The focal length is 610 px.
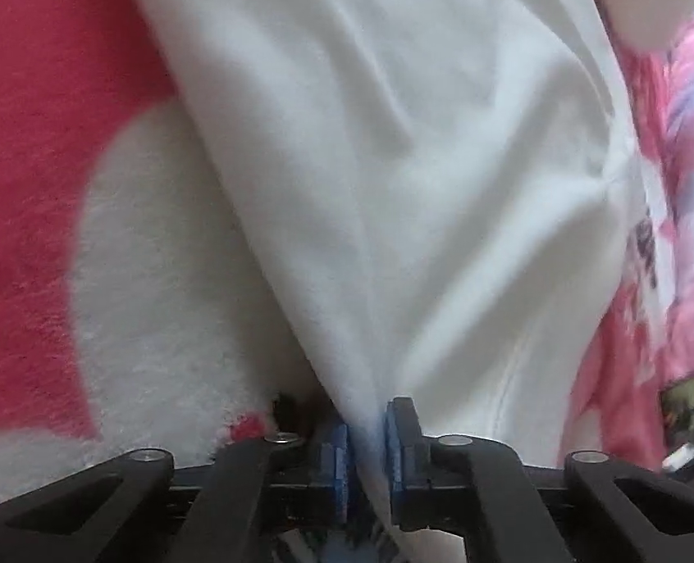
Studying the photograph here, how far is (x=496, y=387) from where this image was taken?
0.209m

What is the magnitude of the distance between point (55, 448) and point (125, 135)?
2.45 inches

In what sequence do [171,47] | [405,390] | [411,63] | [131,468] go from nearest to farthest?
[131,468] → [171,47] → [405,390] → [411,63]

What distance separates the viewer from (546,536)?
0.237 feet

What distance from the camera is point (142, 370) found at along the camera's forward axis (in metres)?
0.115

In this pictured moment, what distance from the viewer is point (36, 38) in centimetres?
10.1

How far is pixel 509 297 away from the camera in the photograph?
0.218 m

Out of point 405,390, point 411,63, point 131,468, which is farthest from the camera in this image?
point 411,63

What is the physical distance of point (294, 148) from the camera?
0.133 meters

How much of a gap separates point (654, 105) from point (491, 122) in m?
0.775

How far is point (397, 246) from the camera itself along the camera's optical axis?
172mm

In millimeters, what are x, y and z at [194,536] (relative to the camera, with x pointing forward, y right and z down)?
(74, -20, 33)

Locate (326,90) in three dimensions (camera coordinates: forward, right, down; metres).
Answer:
(0.147, -0.005, -0.047)

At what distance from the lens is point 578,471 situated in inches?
3.49

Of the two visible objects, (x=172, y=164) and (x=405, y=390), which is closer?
(x=172, y=164)

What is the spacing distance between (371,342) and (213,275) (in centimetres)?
4.1

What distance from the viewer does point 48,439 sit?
99 mm

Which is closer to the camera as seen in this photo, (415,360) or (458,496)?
(458,496)

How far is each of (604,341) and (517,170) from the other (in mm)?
223

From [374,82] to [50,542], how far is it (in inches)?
5.62

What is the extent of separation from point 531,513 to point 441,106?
157 millimetres

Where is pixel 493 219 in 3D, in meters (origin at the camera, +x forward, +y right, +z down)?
(0.219, 0.053, -0.023)

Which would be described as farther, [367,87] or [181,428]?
[367,87]
